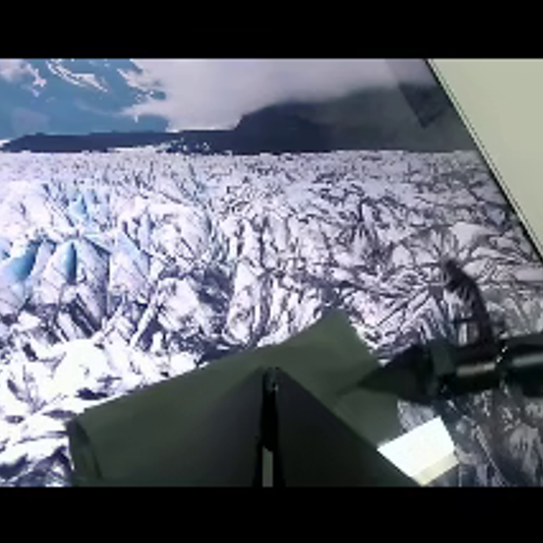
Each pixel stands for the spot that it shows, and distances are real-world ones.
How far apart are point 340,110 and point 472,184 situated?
0.283 m

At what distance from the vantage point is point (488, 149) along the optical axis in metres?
1.171

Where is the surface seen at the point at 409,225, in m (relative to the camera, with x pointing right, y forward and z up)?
(0.214, 0.960, 0.071)

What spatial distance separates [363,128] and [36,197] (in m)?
0.561

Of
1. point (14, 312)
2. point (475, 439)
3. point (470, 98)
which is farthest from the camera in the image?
point (470, 98)

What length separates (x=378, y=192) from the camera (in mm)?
965

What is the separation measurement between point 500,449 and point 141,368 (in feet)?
1.680

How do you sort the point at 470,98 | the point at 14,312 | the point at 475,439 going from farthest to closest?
the point at 470,98, the point at 475,439, the point at 14,312

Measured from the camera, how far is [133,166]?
0.757 meters

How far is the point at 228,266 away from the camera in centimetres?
75.8

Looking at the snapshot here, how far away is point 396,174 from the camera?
100.6cm

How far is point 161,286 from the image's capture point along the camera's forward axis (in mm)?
698

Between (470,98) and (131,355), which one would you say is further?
(470,98)

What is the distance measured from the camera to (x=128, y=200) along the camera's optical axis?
731mm

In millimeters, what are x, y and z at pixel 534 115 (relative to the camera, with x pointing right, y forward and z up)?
(472, 1119, 280)

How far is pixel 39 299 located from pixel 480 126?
0.903 m

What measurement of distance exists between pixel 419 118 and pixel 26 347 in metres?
0.805

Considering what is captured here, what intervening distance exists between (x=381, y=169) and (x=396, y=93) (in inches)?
8.04

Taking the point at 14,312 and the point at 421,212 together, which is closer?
the point at 14,312

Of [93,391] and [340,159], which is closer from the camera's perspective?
[93,391]

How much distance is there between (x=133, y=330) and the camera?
25.82 inches

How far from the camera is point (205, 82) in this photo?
0.884 metres

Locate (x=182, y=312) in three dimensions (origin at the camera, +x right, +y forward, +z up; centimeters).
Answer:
(-10.2, 69.5, -4.7)
